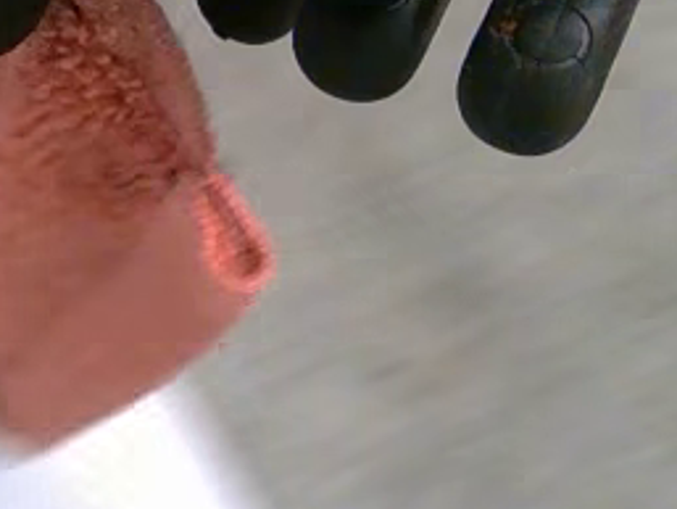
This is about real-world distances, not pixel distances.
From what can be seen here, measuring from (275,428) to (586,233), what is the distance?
19.8cm

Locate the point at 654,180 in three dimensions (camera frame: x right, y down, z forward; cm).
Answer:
(16.3, -4.0, 56.1)

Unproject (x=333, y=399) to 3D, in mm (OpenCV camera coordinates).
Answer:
(-4, 78, 588)

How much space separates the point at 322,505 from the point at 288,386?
0.067 metres

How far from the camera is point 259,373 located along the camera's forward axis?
58.9 cm

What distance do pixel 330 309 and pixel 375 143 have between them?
0.094 meters

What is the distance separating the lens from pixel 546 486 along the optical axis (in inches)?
23.02

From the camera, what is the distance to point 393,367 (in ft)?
1.913

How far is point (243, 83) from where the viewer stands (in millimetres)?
569

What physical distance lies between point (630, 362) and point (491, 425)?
0.080 metres

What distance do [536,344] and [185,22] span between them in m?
0.258

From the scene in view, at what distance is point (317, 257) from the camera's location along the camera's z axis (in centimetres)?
57.9

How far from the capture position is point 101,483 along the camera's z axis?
1.428ft

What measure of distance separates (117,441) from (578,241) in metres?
0.260

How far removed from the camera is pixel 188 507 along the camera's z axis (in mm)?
515

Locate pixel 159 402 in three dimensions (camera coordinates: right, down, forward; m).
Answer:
(-0.095, 0.078, 0.557)

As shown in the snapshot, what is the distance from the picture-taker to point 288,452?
1.946ft

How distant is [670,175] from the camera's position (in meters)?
0.561
